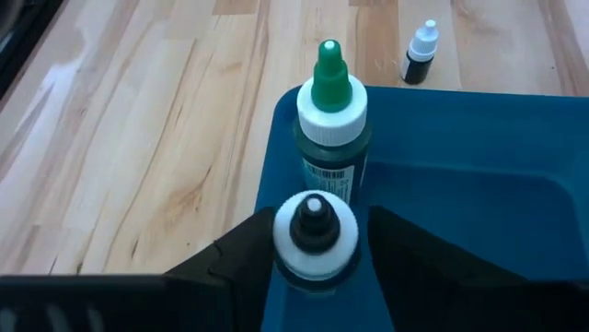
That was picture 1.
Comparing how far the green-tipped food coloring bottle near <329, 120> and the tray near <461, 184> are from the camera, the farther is the tray.
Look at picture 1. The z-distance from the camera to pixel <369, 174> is two hundred one millimetres.
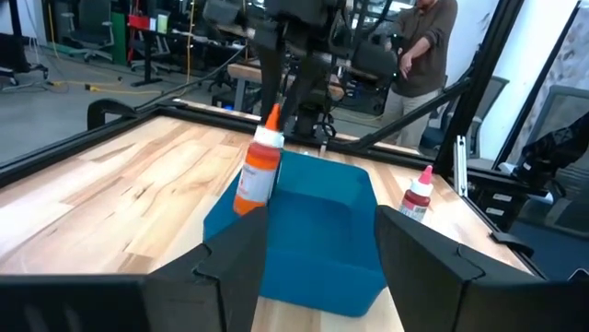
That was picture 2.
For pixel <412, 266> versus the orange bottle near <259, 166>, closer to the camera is pixel <412, 266>.
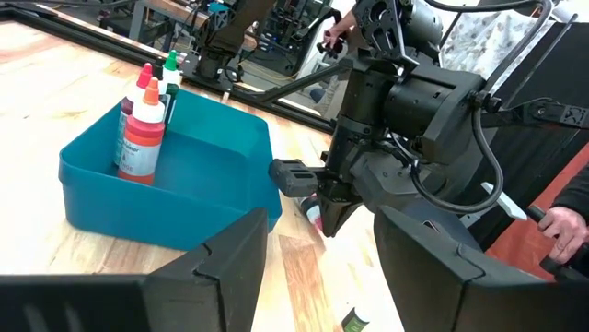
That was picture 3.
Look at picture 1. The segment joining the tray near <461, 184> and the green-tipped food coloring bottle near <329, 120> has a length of one hundred twenty-eight millimetres.
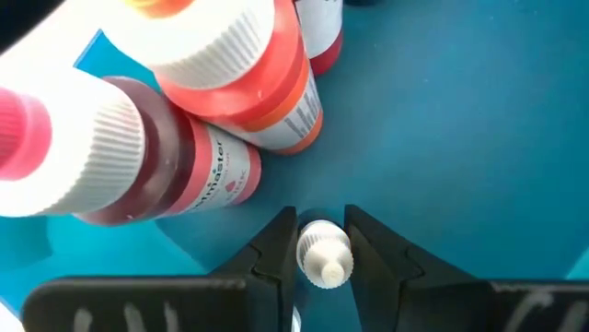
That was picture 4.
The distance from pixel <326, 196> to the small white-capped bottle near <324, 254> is fifty-one millimetres.
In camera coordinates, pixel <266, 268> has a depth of sixty-three millimetres.
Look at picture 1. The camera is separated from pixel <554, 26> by two hundred thirty-six millimetres.
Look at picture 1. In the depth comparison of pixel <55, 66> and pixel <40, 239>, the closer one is pixel <40, 239>.
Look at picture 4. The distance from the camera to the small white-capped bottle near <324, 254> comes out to eighty-five millimetres.
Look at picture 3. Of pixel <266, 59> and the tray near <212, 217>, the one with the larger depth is pixel <266, 59>.
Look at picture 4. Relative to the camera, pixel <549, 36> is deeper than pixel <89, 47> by forty-five millimetres.
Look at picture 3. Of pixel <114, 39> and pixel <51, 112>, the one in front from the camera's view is pixel <51, 112>.
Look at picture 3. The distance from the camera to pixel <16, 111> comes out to three hundred forty-nine millimetres.
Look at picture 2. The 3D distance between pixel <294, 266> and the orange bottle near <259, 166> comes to one hundred four millimetres.
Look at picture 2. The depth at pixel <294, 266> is two hundred seventy millimetres.
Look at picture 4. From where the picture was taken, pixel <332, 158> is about one hundred thirty-five millimetres away.
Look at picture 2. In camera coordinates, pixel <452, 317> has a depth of sixty-one millimetres.
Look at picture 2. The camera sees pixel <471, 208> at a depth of six hundred ten millimetres.
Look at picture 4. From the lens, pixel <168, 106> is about sixty-four millimetres away.
